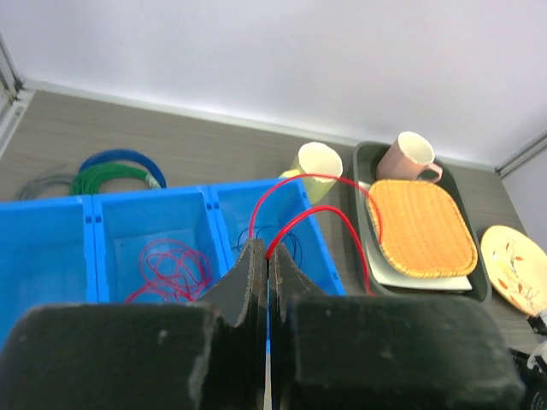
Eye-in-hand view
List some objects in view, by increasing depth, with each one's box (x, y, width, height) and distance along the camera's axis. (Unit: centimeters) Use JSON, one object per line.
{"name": "blue plastic bin", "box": [0, 196, 97, 148], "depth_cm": 47.8}
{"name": "blue plastic bin", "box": [93, 187, 133, 115], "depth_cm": 48.8}
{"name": "gray wire coil", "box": [15, 173, 60, 28], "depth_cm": 52.5}
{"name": "blue plastic bin", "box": [209, 179, 136, 116], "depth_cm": 52.9}
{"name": "green wire coil", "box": [70, 163, 91, 33], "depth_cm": 53.4}
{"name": "black wire", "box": [232, 226, 71, 42], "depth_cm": 55.1}
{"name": "yellow mug", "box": [280, 142, 63, 62], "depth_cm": 58.1}
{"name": "white cutting board", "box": [359, 182, 113, 109], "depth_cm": 58.1}
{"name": "pink mug", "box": [376, 132, 67, 51], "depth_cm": 68.1}
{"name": "floral plate", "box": [481, 226, 66, 90], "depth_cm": 71.8}
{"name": "dark gray tray", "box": [350, 142, 141, 160], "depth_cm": 73.0}

